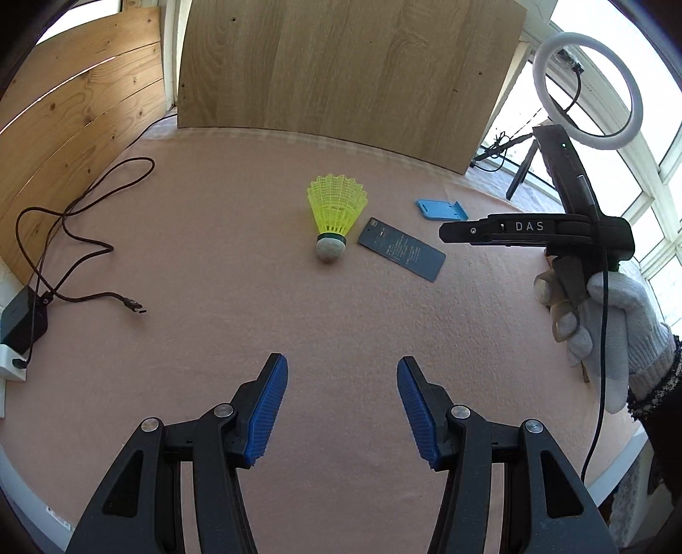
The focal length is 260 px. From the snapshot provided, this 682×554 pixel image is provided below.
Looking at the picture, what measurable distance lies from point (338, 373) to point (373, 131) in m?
0.390

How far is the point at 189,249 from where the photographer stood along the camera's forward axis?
8.71 inches

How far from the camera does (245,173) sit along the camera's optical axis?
0.979ft

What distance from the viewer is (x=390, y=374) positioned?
0.205 meters

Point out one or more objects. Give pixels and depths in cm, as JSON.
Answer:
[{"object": "shuttlecock", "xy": [335, 215], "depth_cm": 23.9}]

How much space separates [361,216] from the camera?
0.974ft

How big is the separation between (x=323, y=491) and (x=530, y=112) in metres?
0.781

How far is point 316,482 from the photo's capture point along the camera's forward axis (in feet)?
0.487

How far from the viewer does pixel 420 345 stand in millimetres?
225

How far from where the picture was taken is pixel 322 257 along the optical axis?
24.0 cm

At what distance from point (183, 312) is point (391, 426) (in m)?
0.192

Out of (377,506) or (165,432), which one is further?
(377,506)

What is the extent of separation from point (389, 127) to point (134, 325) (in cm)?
45.3

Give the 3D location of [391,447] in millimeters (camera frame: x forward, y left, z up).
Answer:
(172, -37, -120)

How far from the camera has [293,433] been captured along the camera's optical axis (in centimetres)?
16.5

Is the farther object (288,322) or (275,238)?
(275,238)

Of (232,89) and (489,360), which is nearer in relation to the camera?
(489,360)

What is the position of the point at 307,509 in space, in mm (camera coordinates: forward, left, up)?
(135, 24, -154)
